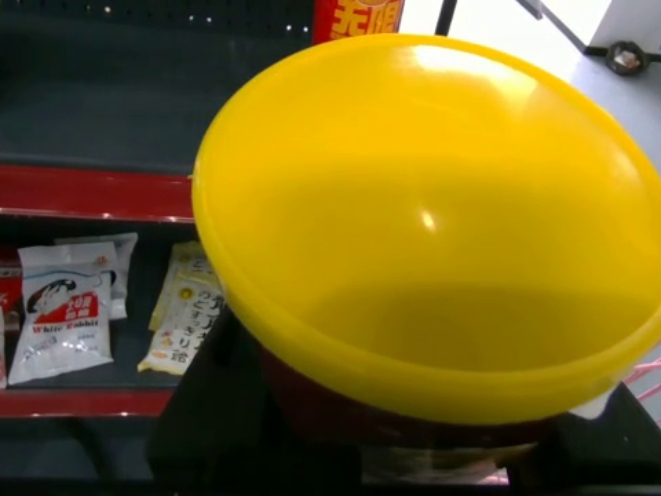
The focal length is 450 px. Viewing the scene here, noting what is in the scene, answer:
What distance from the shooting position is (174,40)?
550mm

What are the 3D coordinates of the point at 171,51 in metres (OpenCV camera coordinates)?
(-0.185, -0.229, 0.529)

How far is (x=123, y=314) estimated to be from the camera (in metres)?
0.741

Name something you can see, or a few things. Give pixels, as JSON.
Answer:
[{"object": "yellow-lidded dark can", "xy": [437, 219]}]

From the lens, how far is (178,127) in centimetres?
41.8

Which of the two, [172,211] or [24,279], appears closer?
[172,211]

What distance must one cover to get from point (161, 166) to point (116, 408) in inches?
18.86

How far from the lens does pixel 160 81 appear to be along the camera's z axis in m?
0.475

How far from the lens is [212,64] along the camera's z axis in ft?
1.698

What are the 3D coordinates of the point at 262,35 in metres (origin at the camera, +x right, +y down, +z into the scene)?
(-0.089, -0.277, 0.587)

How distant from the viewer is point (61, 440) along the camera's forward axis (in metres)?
0.985

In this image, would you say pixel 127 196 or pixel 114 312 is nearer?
pixel 127 196

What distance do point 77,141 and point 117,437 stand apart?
83.0 cm

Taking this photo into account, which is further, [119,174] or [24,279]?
[24,279]

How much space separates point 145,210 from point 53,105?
0.506 ft

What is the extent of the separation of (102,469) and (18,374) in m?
0.397

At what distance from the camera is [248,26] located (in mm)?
582

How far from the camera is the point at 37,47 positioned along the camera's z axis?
1.649ft
